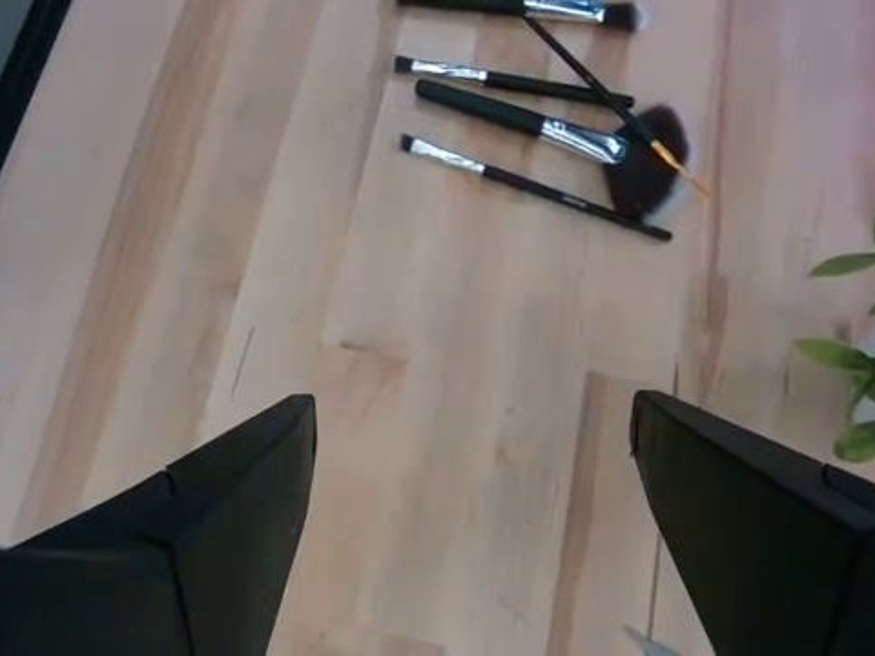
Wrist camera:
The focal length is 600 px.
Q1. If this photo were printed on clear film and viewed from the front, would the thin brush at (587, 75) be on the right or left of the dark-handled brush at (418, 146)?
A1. Right

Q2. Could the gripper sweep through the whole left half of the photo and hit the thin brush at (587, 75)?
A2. No

